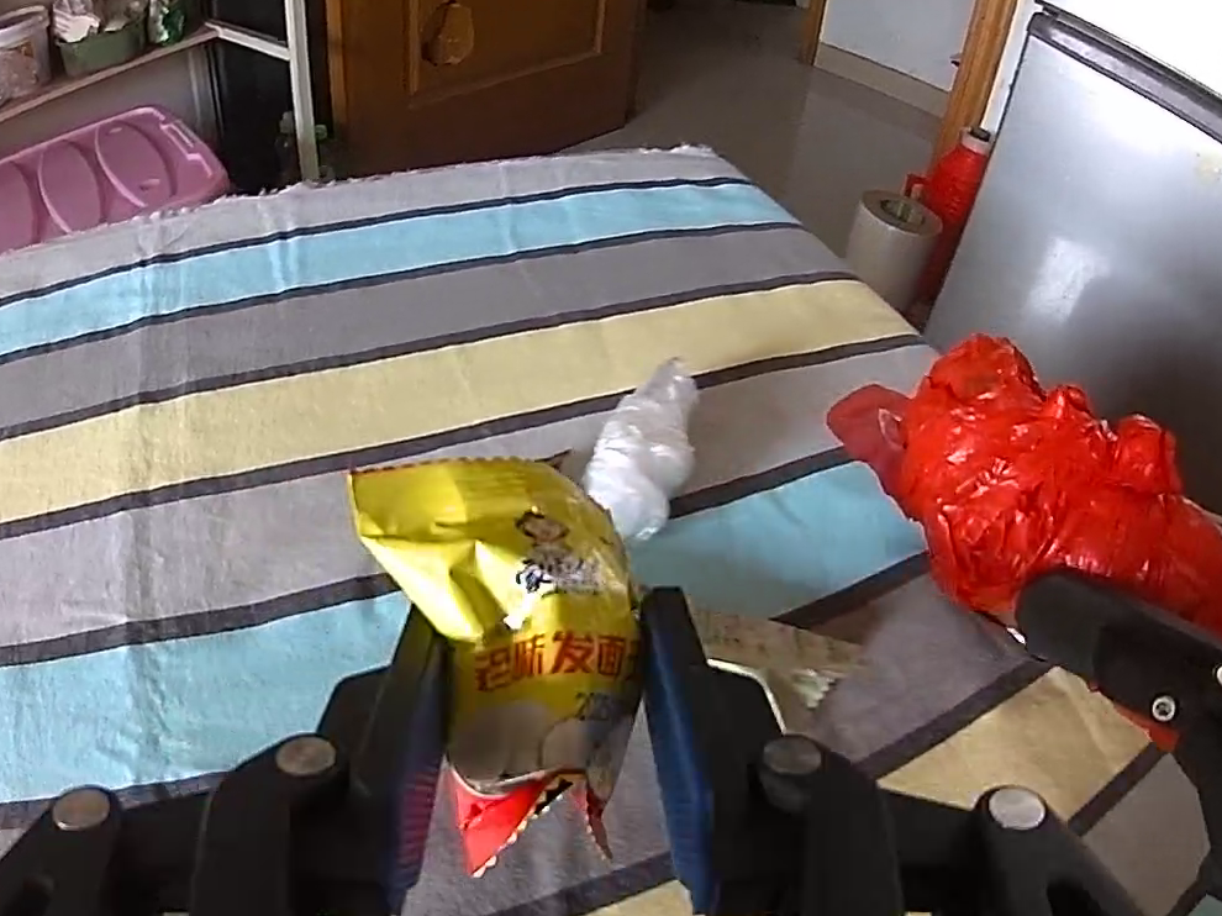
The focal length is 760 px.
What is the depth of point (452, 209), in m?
0.37
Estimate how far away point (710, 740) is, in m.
0.08
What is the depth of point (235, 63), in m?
1.10
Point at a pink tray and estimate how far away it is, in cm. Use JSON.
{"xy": [132, 166], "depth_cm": 81.5}
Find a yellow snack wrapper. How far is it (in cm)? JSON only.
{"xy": [502, 549], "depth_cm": 10.7}
